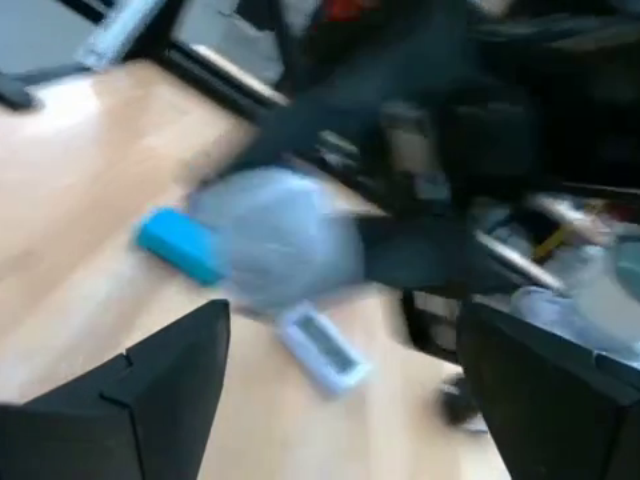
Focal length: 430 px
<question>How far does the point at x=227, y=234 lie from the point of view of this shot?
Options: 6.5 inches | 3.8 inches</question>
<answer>3.8 inches</answer>
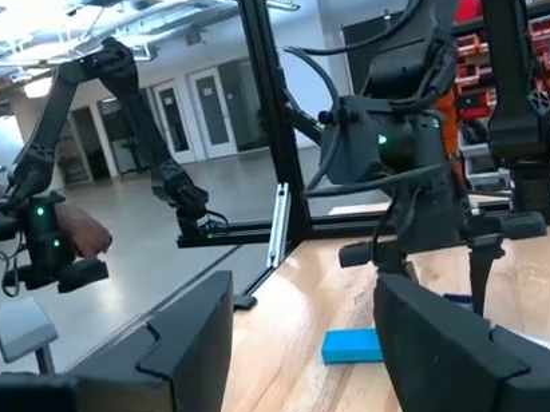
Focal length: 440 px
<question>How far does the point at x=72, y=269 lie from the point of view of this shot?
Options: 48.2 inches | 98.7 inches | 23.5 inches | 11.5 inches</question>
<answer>23.5 inches</answer>
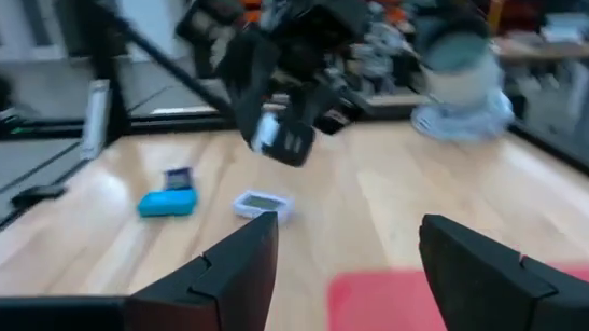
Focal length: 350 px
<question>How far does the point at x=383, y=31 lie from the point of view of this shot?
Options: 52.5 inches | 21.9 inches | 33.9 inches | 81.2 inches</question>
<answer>81.2 inches</answer>
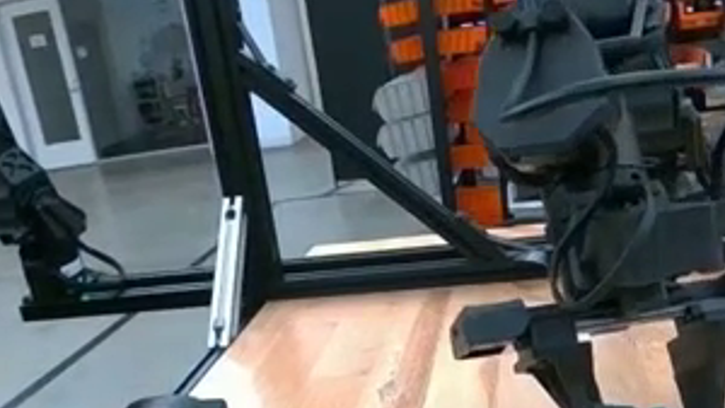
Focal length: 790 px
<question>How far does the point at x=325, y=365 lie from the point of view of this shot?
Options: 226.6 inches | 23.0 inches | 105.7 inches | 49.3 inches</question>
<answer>23.0 inches</answer>
